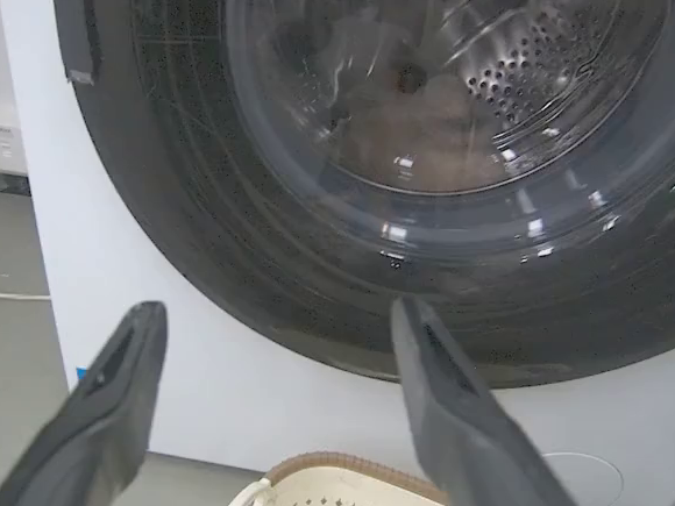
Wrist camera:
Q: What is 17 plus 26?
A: It's 43.
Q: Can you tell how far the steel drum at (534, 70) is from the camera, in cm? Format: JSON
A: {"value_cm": 40}
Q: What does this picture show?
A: A gripper's two grey fingers are in front of a white front-loading washing machine with a dark round door.
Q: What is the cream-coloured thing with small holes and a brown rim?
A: It looks like a plastic basket.
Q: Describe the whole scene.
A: A white front-loading washing machine with a dark-rimmed round glass door fills most of the view, and a perforated metal drum shows through the glass. Two grey gripper fingers reach in from the bottom edge. Below the machine is part of a cream basket with a brown rim, and a grey floor is visible at the left.
